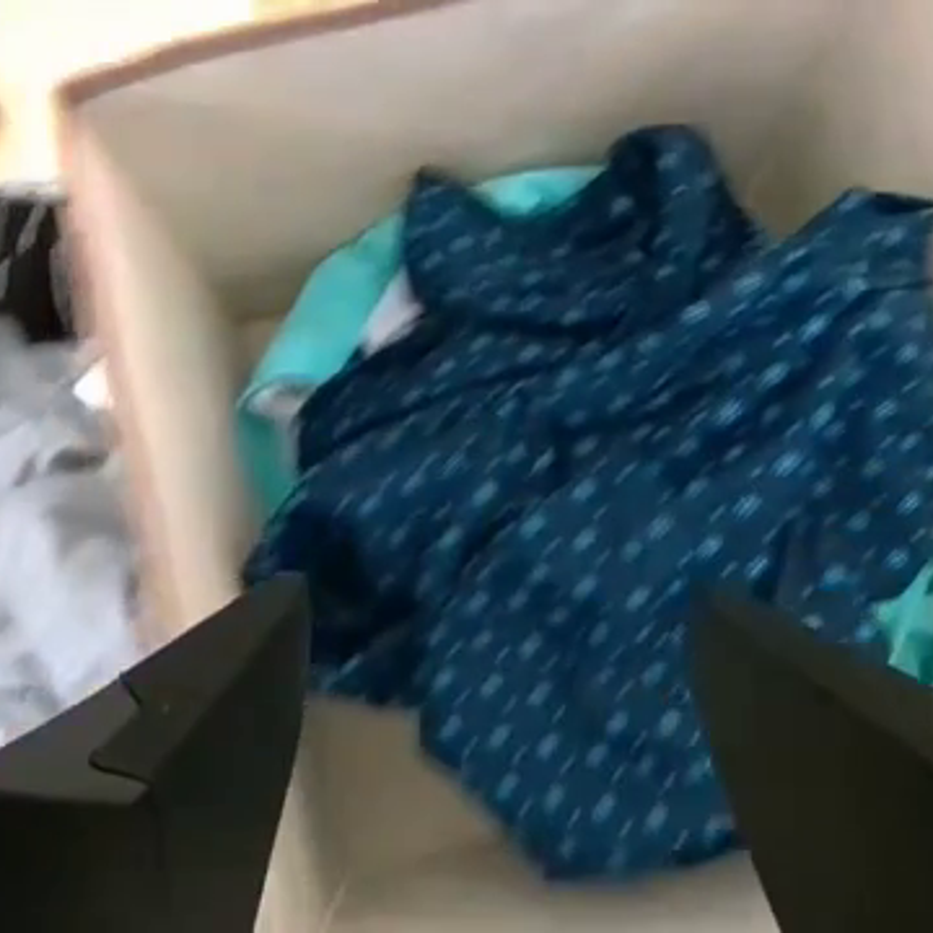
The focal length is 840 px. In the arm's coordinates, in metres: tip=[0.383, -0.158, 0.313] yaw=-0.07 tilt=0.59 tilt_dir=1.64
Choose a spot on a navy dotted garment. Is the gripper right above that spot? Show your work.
Navy dotted garment: at (628, 493)
Where the gripper would land: (503, 643)
Error right in the picture ≈ 0.035 m
Error up in the picture ≈ 0.041 m
Picture right, in the arm's axes = (cos(yaw), sin(yaw)) = (cos(-0.07), sin(-0.07)) = (0.998, -0.070)
Picture up, in the arm's axes = (-sin(yaw), cos(yaw)) = (0.070, 0.998)
Move = error right × picture right + error up × picture up = 0.035 × (0.998, -0.070) + 0.041 × (0.070, 0.998) = (0.038, 0.038) m
Target = tip + move = (0.383, -0.158) + (0.038, 0.038) = (0.421, -0.120) m
Distance to move = √(0.038² + 0.038²) = 0.054 m
Lined up (within 0.02 m)? 0.054 ≥ 0.02, so no
